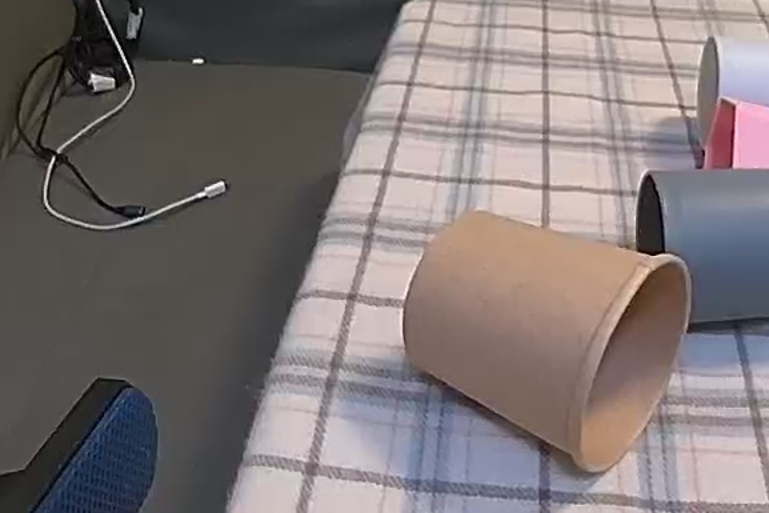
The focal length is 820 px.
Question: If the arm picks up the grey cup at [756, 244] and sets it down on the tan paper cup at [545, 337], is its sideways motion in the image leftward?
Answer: yes

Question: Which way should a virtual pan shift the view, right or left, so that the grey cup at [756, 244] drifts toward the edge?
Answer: left

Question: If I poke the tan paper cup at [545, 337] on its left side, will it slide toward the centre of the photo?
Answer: no

